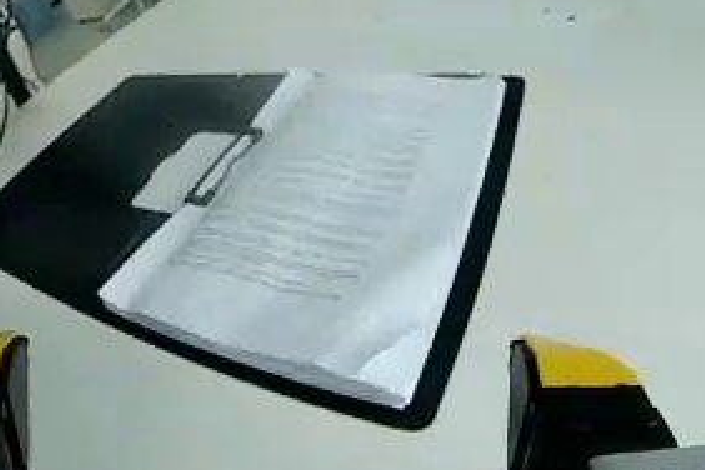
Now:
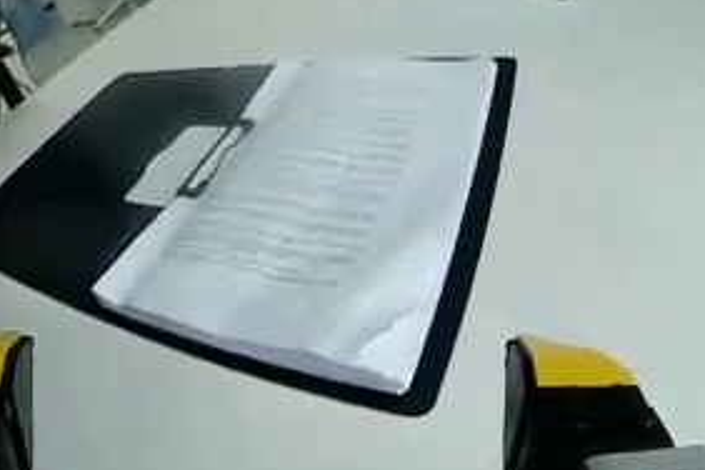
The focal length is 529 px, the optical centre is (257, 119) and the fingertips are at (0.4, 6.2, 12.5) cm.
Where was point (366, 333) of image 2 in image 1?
[369, 348]
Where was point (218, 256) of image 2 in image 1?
[225, 265]
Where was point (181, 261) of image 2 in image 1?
[187, 268]
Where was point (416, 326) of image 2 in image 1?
[418, 343]
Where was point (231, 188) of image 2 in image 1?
[238, 198]
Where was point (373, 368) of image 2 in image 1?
[375, 383]
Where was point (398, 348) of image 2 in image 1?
[400, 364]
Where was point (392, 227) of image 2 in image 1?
[397, 244]
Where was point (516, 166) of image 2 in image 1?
[523, 186]
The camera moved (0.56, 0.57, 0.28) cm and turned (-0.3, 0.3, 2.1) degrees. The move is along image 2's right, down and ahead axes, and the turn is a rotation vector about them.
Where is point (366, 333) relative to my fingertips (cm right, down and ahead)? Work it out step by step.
Same point in image 1: (369, 348)
Lens distortion: too large to triangulate
Estimated depth ≈ 24.1 cm
Right of the camera ≈ 5.3 cm
Down from the camera ≈ 10.5 cm
From the fingertips = (right, down, depth) - fingertips = (5.3, 10.5, 24.1) - (0.4, 6.2, 12.5) = (4.9, 4.3, 11.6) cm
Between the fingers? no
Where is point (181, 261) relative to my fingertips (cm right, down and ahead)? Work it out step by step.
Same point in image 1: (187, 268)
Lens distortion: small
Without the rotation = (187, 268) rotated by (0.3, -0.3, -2.1) degrees = (190, 268)
Parallax in x = 190 - 181 = 9 px, too small to triangulate
Estimated depth ≈ 33.6 cm
Right of the camera ≈ -5.0 cm
Down from the camera ≈ 9.3 cm
From the fingertips = (right, down, depth) - fingertips = (-5.0, 9.3, 33.6) - (0.4, 6.2, 12.5) = (-5.4, 3.1, 21.1) cm
Between the fingers? no
